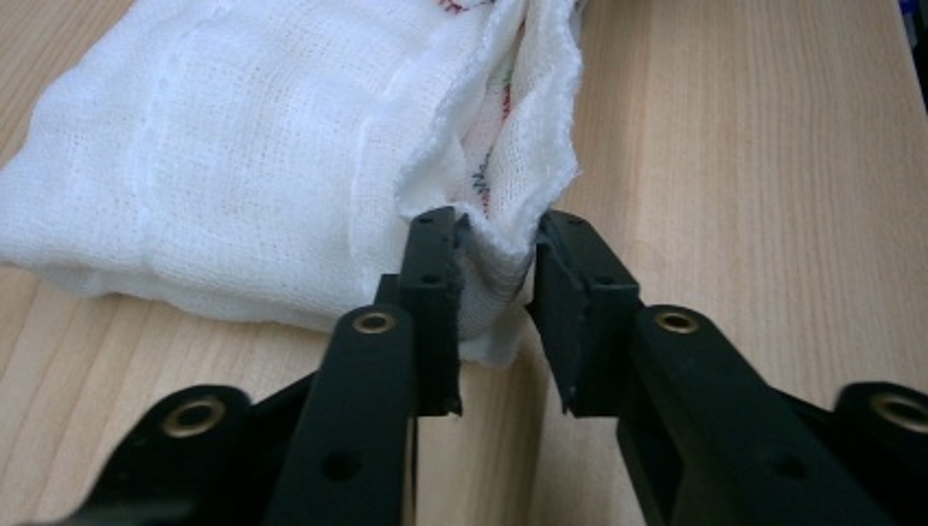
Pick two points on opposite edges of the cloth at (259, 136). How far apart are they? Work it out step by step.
Real span ≈ 12.5 cm
Edges: (39, 100), (564, 188)
Span in the image = √((564 − 39)² + (188 − 100)²) = 532 px
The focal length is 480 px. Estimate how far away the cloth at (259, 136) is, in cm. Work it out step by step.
Distance = focal length × real span / span in the image = 480 × 12.5 / 532 = 11.3 cm
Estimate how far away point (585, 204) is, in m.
0.14
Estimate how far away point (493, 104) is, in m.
0.12
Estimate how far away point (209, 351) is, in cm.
12.2
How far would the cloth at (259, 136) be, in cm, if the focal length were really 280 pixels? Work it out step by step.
Distance = focal length × real span / span in the image = 280 × 12.5 / 532 = 6.6 cm
